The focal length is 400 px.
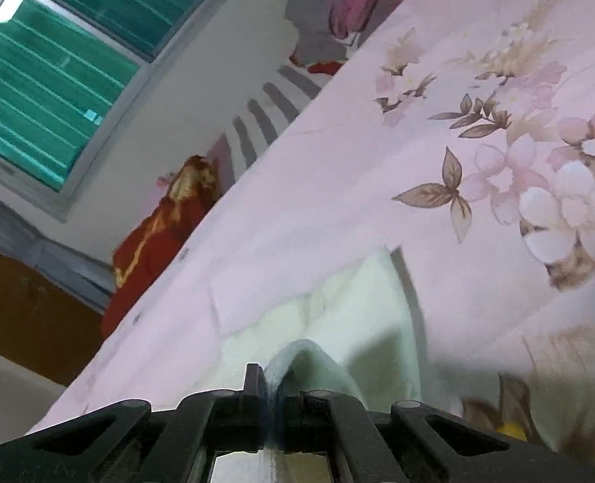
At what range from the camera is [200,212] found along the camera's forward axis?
44.55 inches

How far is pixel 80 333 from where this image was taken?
2075 mm

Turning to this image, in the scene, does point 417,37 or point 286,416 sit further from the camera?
point 417,37

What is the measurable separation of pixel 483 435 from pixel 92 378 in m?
0.554

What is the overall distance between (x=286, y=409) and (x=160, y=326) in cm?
33.8

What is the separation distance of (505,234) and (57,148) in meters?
2.006

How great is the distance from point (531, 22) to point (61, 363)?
8.856ft

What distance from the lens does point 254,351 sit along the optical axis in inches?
10.15

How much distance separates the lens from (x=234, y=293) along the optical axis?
0.318 meters

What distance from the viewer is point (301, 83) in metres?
1.321

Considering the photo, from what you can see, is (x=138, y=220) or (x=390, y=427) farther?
(x=138, y=220)

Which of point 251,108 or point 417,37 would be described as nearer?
point 417,37

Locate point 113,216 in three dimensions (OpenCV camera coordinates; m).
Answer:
(-0.891, -0.137, 1.833)

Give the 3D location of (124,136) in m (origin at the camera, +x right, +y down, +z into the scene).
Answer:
(-0.772, -0.492, 1.679)

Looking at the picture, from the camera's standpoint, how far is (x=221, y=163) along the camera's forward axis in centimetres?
150.1

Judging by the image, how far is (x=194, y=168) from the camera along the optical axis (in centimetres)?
135.4

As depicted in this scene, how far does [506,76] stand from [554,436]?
205 mm

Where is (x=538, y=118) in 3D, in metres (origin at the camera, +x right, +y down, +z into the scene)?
(0.130, -0.068, 0.183)

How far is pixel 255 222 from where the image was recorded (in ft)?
1.173

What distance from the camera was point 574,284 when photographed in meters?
0.131

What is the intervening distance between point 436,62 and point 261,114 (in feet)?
4.117

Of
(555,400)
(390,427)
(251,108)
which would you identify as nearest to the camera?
(390,427)

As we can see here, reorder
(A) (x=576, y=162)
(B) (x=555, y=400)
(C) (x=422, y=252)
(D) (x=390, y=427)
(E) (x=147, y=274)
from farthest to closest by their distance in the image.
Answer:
(E) (x=147, y=274), (C) (x=422, y=252), (A) (x=576, y=162), (B) (x=555, y=400), (D) (x=390, y=427)
